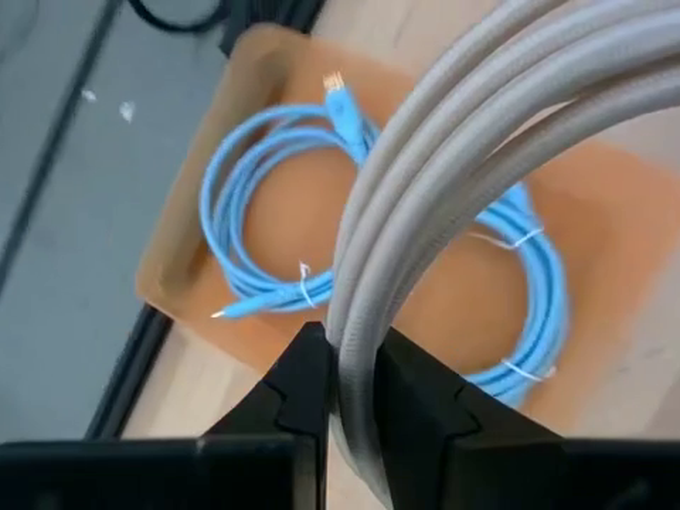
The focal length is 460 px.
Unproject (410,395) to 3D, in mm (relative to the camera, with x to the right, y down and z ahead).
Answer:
(11, 22, 72)

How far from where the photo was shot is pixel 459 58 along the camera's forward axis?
82 mm

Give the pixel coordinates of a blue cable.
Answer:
[272, 213]

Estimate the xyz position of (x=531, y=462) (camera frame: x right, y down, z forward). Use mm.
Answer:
(17, 18, 41)

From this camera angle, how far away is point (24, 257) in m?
1.482

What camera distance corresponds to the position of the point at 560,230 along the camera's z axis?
0.285 meters

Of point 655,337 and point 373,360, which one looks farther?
point 655,337

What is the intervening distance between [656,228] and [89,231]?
1.504 m

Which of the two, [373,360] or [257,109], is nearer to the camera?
[373,360]

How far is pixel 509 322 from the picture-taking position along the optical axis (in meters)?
0.285

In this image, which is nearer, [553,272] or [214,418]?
[553,272]

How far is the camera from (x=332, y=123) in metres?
0.289

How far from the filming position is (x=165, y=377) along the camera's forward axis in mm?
346

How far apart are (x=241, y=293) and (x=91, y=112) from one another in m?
1.438

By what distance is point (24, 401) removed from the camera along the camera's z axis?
56.92 inches

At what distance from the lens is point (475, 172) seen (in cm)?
8.2

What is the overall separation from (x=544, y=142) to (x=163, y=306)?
29.9 centimetres

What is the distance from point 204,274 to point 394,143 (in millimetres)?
274
